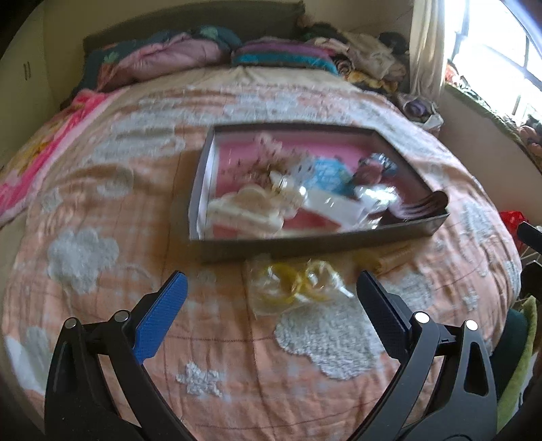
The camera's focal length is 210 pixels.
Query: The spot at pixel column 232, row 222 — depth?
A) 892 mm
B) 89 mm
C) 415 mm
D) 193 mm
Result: D
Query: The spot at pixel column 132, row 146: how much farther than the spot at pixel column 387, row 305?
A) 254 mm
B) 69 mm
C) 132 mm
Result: A
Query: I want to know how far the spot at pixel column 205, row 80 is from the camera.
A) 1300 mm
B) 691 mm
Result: B
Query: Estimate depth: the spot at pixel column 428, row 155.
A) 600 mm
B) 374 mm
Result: B
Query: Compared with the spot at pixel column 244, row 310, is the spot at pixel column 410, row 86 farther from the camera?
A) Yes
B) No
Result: A
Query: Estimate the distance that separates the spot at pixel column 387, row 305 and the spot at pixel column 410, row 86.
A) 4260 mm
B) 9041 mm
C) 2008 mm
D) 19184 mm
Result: C
